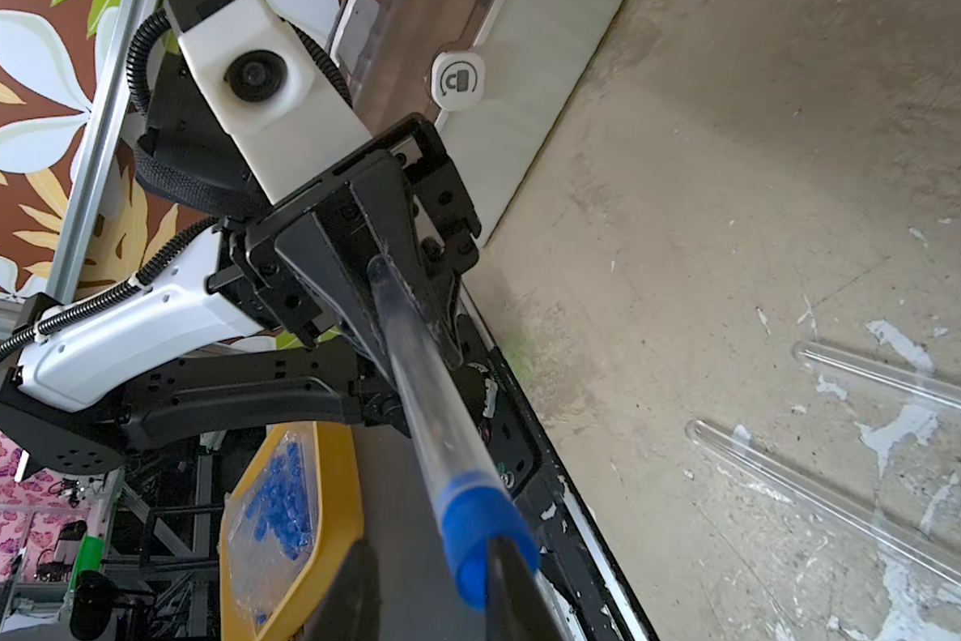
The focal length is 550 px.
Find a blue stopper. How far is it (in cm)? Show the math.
Pixel: (480, 515)
Opposite edges: (449, 565), (522, 518)
Span in pixels = √((522 − 449)² + (565 − 518)²) = 87 px
Actual span ≈ 1.5 cm
Depth = focal length × actual span / span in pixels = 550 × 1.5 / 87 = 9.5 cm
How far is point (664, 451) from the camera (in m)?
0.384
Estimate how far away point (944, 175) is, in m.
0.288
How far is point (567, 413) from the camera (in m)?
0.469
